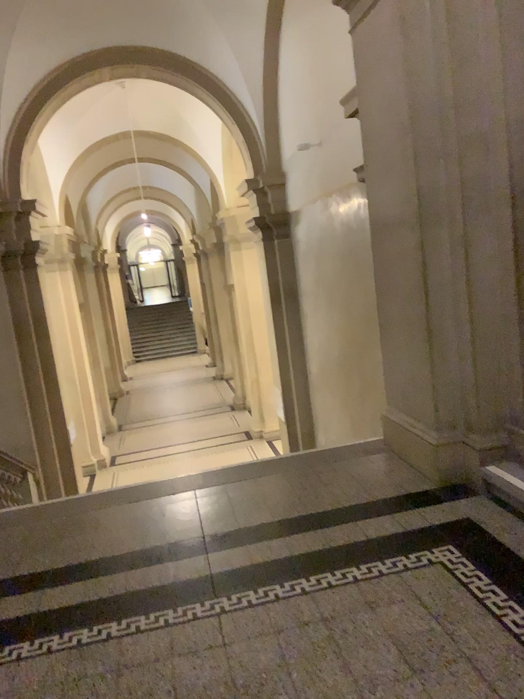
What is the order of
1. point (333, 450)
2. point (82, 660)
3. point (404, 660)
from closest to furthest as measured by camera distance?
point (404, 660), point (82, 660), point (333, 450)

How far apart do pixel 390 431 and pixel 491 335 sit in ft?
3.79

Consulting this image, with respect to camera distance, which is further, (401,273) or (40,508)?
(40,508)

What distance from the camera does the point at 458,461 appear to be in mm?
3289

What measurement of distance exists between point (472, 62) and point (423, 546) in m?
2.41

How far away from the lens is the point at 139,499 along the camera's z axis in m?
3.77

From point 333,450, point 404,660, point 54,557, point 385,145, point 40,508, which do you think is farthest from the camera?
point 333,450

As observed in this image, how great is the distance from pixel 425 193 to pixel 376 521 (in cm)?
182

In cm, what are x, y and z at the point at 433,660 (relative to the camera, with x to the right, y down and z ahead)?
(59, 108, 201)

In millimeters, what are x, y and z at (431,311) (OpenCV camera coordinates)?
(969, -208, 3352)

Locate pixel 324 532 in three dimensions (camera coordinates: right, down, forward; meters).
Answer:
(0.32, 0.97, 3.04)

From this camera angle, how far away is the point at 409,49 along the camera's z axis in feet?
10.2

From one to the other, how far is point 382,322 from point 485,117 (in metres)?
1.40

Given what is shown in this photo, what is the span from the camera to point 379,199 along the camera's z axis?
141 inches

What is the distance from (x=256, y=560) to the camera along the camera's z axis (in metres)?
2.85

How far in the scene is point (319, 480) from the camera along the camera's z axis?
12.2 ft

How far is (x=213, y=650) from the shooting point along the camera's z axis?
7.29 feet

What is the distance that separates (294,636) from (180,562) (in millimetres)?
869

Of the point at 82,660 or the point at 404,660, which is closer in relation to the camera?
the point at 404,660

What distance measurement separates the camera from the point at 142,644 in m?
2.32

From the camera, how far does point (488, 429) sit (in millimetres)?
3234

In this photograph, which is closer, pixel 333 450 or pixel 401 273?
pixel 401 273

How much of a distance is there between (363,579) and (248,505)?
42.0 inches
